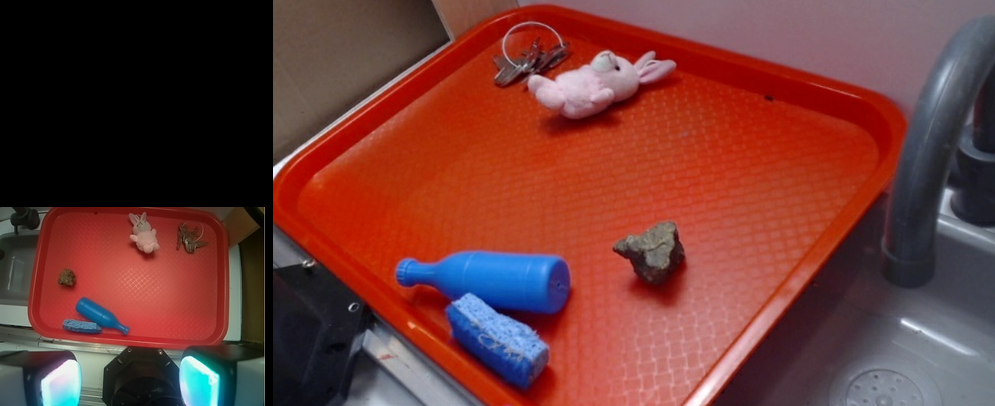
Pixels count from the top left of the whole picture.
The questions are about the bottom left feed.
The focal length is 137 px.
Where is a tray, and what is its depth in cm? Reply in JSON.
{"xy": [223, 290], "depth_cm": 28.0}
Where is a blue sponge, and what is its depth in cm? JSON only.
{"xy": [82, 327], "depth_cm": 26.9}
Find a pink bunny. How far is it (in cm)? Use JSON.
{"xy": [143, 234], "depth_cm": 28.4}
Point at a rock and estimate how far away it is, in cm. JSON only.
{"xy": [66, 277], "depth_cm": 27.7}
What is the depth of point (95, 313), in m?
0.27
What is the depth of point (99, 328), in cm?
27.7
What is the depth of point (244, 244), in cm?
27.9
